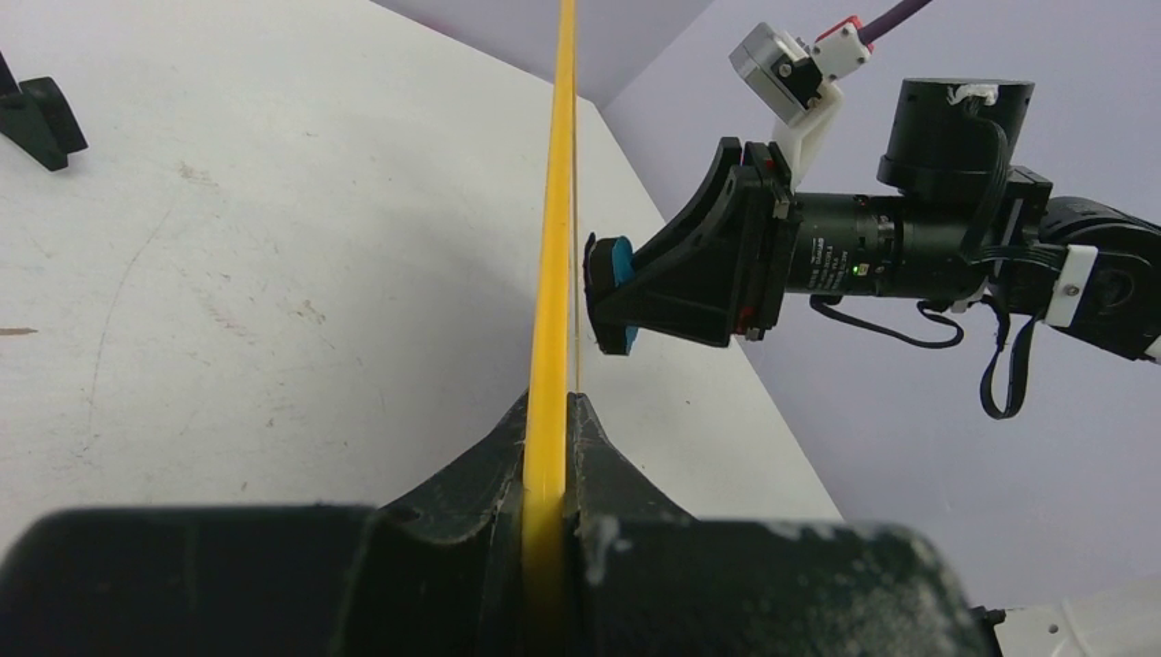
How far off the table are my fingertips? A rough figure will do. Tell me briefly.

I'd estimate 0.18 metres.

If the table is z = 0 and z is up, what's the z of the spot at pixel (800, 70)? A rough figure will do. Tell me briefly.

Its height is 0.26 metres.

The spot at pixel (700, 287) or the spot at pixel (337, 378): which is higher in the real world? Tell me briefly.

The spot at pixel (700, 287) is higher.

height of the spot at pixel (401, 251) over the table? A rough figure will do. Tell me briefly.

It's 0.00 metres up.

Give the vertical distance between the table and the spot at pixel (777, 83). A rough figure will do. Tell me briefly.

Its height is 0.25 metres.

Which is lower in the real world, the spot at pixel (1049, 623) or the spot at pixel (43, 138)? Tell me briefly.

The spot at pixel (43, 138) is lower.

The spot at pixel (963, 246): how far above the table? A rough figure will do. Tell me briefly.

It's 0.27 metres up.

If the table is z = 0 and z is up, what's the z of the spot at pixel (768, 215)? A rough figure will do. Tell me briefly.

Its height is 0.21 metres.

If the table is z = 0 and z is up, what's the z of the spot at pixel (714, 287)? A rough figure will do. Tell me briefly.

Its height is 0.16 metres.

